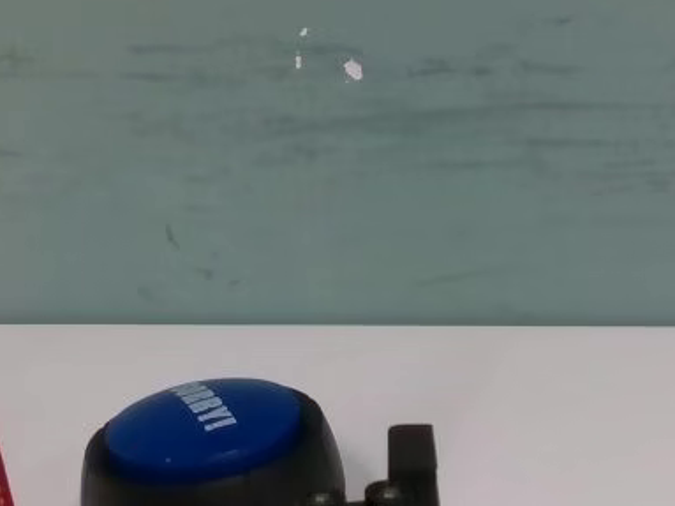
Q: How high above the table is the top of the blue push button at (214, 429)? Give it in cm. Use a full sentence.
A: The top of the blue push button at (214, 429) is 4.2 centimetres above the table.
